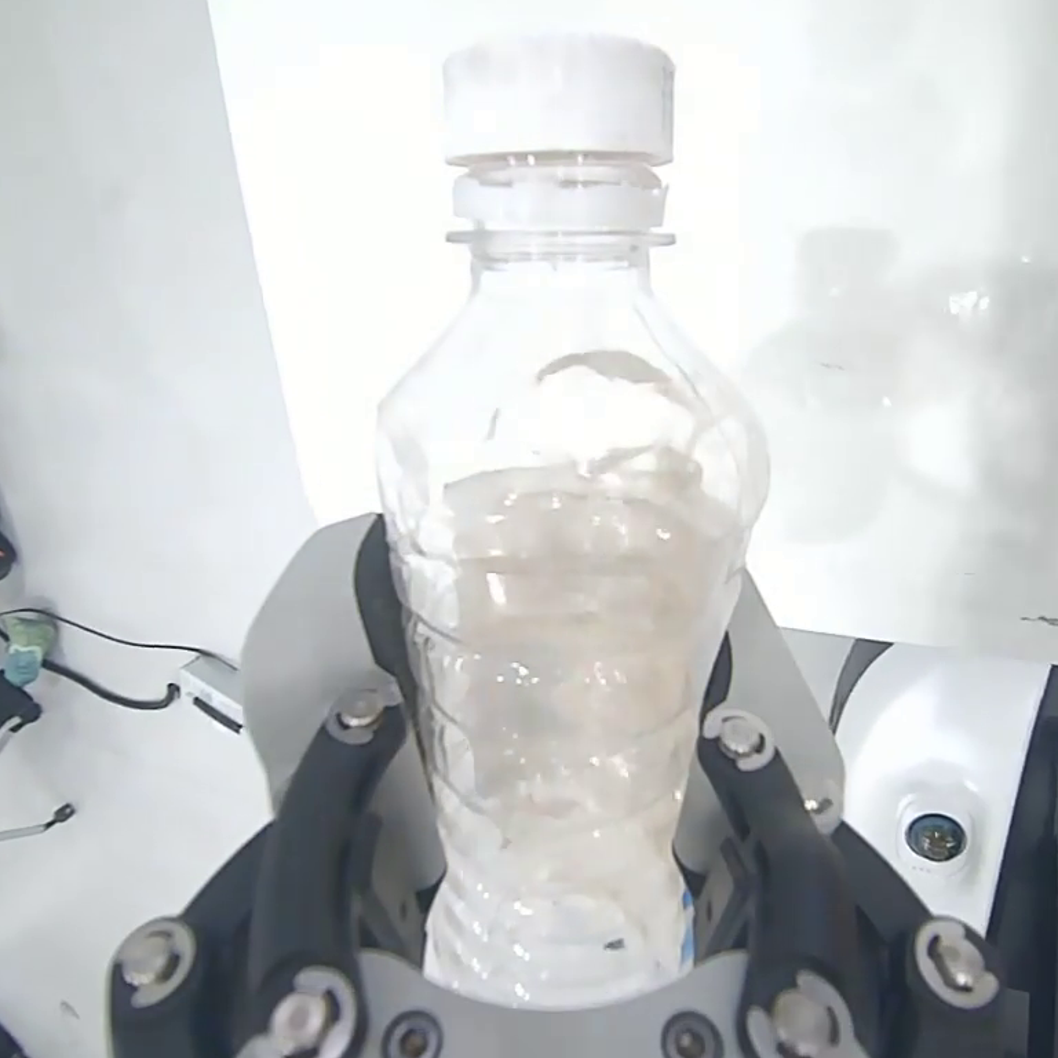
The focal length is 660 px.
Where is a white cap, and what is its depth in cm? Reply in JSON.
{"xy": [568, 90], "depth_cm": 7.8}
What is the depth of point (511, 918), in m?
0.119
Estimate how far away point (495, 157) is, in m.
0.082
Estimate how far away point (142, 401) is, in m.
1.234
